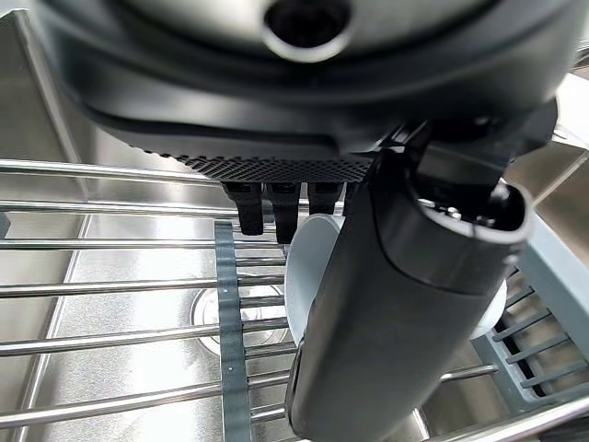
### What is the depth value of the surface at (480, 250) (cm)? Format: JSON
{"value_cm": 4.9}

### Can you tell how far the surface at (81, 389) is from the camera (cm)? Format: JSON
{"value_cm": 24.9}

### With the surface at (362, 158) as zero, what's the depth of the surface at (231, 406) (cm)? Format: JSON
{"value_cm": 7.8}

### Check which of the surface at (485, 359) and the surface at (375, 363) is farther from the camera. Format: JSON
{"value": "surface at (485, 359)"}

### What's the depth to the surface at (168, 133) (cm)? Format: JSON
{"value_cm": 6.0}

### Give the 3D distance separating the surface at (362, 158) and the surface at (81, 389). Answer in cm. Format: JSON
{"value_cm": 32.1}

### How far is the surface at (480, 250) to the surface at (485, 359) (cm)? Format: JSON
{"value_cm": 23.0}

